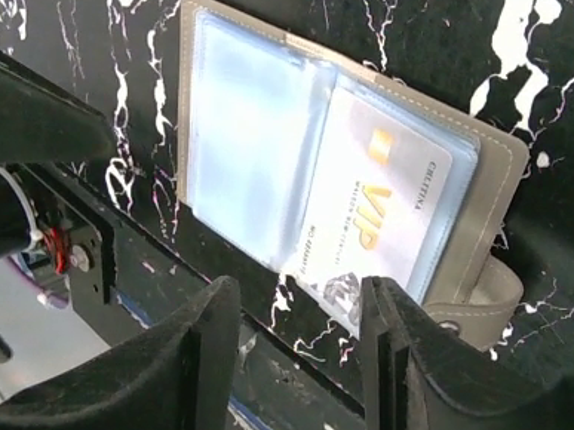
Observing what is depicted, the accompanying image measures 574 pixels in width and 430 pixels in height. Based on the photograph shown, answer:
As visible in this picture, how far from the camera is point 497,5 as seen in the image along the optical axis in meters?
0.164

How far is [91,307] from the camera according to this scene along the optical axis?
44.4 centimetres

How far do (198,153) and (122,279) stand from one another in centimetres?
16.7

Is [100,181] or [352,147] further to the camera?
[100,181]

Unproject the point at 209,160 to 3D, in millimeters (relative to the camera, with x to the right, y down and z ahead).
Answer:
(-34, -24, 263)

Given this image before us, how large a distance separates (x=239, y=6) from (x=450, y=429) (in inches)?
8.32

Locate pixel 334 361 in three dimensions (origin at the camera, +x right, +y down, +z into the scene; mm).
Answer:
(22, 67, 268)

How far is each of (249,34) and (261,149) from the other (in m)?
0.044

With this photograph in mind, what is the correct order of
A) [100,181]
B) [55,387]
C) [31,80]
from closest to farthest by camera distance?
[55,387], [31,80], [100,181]

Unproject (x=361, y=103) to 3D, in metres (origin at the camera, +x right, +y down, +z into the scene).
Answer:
(0.025, -0.038, 0.198)

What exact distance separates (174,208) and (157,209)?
0.017 m

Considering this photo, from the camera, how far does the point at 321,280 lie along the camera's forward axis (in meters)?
0.239

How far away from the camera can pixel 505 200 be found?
174 millimetres

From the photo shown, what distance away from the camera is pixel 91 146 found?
19.9 cm

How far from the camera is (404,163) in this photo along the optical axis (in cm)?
19.0

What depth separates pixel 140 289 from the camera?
0.388 m

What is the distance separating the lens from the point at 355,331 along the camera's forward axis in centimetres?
23.4

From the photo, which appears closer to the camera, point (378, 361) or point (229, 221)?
point (378, 361)

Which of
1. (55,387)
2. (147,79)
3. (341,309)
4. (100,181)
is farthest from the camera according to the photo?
(100,181)

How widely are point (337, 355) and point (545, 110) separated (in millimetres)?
148

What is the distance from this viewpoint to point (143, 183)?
1.095ft

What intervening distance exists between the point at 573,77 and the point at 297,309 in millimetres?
163

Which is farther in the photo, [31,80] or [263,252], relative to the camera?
[263,252]
